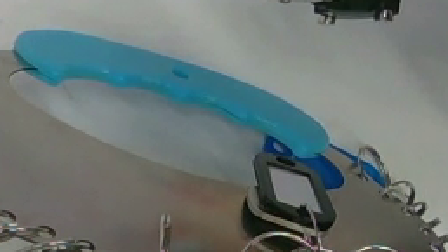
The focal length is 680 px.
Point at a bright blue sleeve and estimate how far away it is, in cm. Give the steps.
Position in the image: (177, 85)
Opposite edges: (14, 42), (328, 135)
Size in the image = √((328 − 14)² + (135 − 42)²) = 327 px
True size ≈ 11.2 cm
Depth = focal length × true size / size in the image = 680 × 11.2 / 327 = 23.3 cm
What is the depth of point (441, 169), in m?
0.258
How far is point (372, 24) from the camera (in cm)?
27.2
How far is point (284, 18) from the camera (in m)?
0.270
